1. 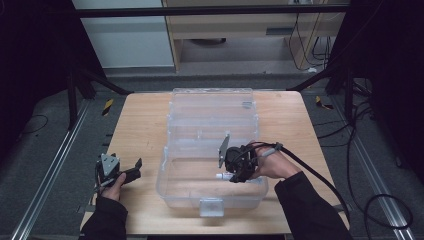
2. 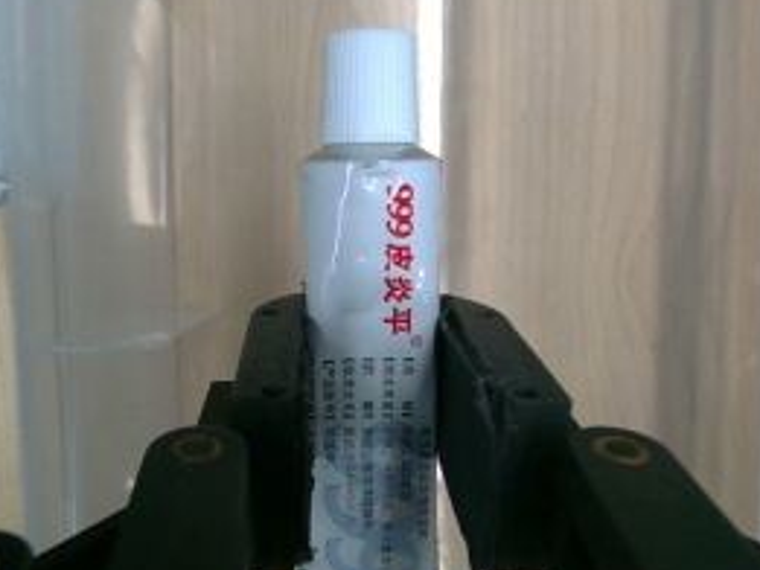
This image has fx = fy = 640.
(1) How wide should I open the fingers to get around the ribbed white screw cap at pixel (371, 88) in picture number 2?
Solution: 0.014 meters
